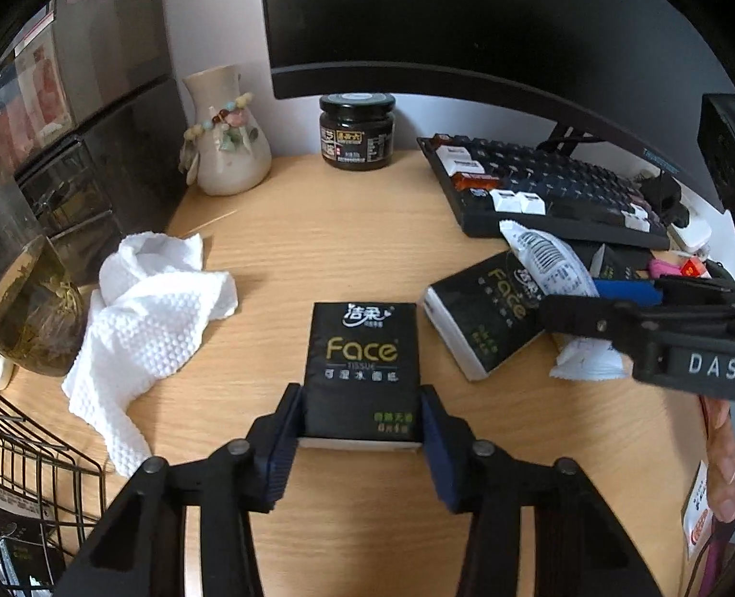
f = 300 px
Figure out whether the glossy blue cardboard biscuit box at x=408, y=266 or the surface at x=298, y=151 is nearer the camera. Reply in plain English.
I don't see the glossy blue cardboard biscuit box anywhere in the frame.
